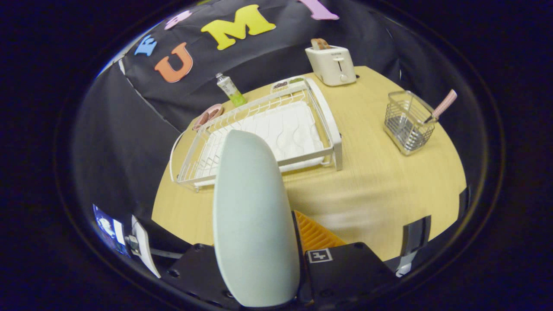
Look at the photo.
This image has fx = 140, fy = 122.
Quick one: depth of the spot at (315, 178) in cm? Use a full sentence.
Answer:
The camera is separated from the spot at (315, 178) by 25.1cm.
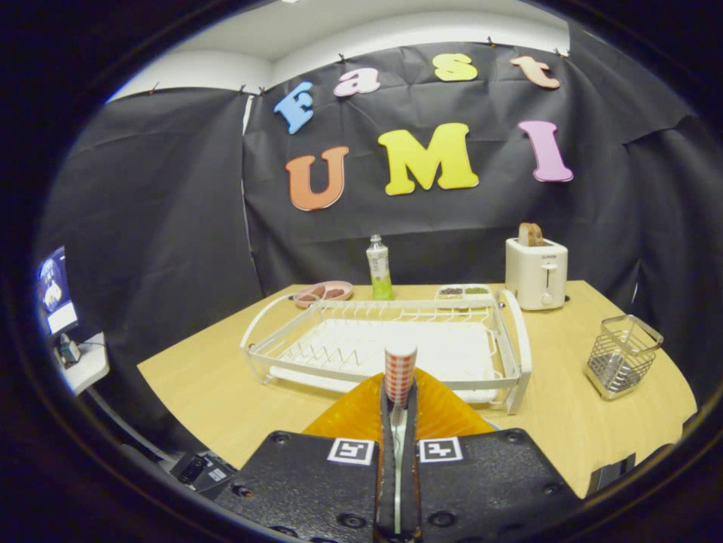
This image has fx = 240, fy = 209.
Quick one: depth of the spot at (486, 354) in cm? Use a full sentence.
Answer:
The camera is separated from the spot at (486, 354) by 33.9cm.
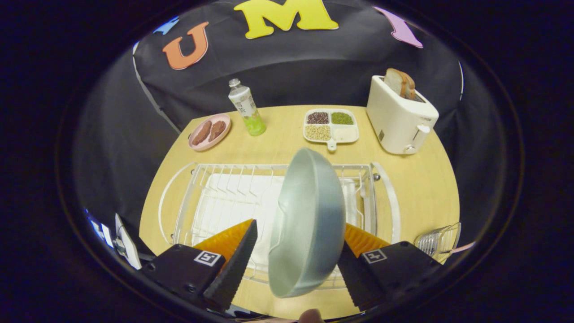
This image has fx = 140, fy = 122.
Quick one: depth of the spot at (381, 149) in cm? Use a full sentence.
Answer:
The camera is separated from the spot at (381, 149) by 36.1cm.
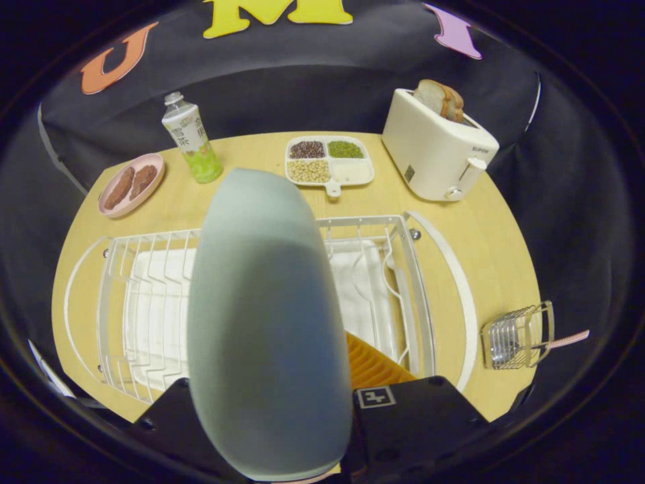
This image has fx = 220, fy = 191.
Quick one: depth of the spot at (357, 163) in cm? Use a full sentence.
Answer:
The camera is separated from the spot at (357, 163) by 41.7cm.
